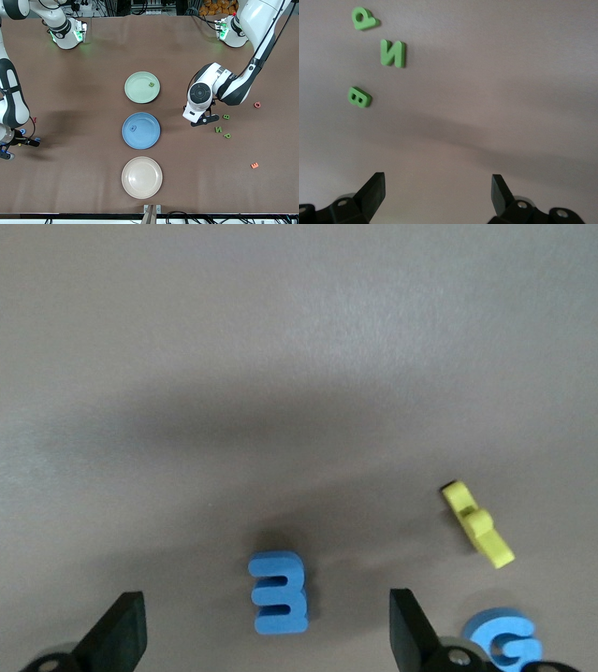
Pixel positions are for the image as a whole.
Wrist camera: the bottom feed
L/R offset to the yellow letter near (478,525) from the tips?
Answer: Right: 0.083 m
